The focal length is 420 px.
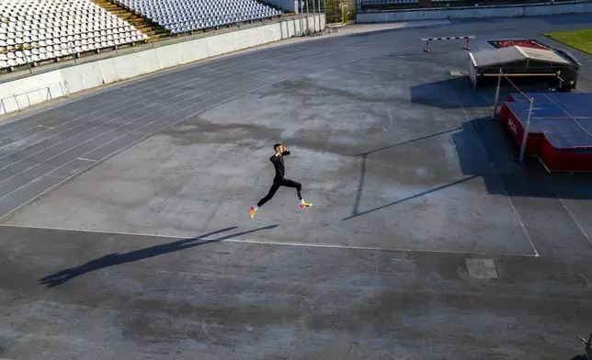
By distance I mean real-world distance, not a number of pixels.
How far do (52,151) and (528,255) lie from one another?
14848 millimetres

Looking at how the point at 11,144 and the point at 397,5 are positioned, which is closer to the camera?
the point at 11,144

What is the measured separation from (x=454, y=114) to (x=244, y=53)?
62.8 ft

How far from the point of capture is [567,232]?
351 inches

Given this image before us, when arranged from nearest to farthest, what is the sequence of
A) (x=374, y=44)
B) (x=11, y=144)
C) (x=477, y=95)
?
1. (x=11, y=144)
2. (x=477, y=95)
3. (x=374, y=44)

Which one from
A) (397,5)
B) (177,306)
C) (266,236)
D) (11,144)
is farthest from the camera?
(397,5)

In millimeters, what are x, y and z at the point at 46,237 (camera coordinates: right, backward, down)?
(-5761, -9703, 1326)

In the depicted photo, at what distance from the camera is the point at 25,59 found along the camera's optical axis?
70.2 feet

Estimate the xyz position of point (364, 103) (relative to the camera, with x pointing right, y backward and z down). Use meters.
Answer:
(2.93, -18.02, -3.29)

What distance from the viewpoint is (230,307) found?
7.35 m

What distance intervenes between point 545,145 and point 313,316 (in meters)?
8.81

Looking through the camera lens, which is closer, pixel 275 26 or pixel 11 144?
pixel 11 144

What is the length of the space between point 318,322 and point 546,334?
11.5 ft

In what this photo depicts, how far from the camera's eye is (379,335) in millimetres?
6602

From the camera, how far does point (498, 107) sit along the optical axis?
16.8 meters

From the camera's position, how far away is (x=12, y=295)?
7.92 meters

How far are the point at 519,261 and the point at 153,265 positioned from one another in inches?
284

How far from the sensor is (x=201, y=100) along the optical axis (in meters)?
19.9

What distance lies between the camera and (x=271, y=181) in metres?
11.8

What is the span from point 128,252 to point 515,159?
10.8 metres

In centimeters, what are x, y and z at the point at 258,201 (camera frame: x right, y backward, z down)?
(-94, -1064, 55)

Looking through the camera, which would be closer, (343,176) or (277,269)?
(277,269)

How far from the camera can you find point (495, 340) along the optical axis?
6391 mm
